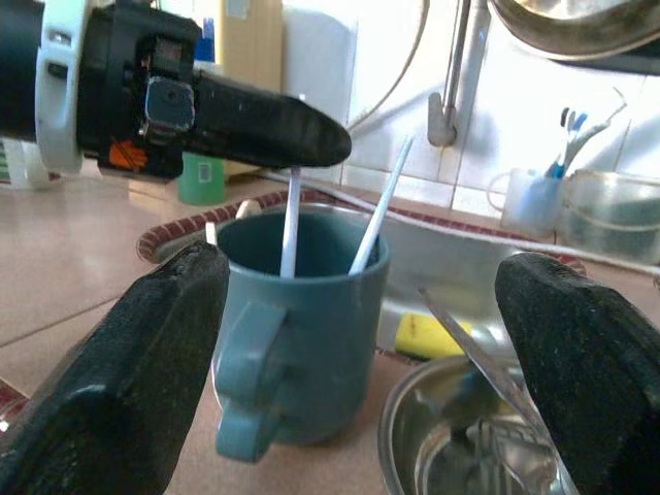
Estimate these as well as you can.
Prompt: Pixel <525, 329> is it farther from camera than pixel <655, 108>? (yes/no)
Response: No.

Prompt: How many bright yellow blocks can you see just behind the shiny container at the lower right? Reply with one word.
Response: One

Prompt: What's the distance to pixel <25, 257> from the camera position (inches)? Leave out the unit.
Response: 14.0

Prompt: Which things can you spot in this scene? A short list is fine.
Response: Teal mug, white sticks, metal bowl, yellow block, hanging pan, black gripper fingers

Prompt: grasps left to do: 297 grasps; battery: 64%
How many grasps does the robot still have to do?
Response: 297 grasps

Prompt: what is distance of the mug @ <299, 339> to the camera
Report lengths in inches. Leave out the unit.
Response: 6.0

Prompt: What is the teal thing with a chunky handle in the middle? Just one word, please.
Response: Mug

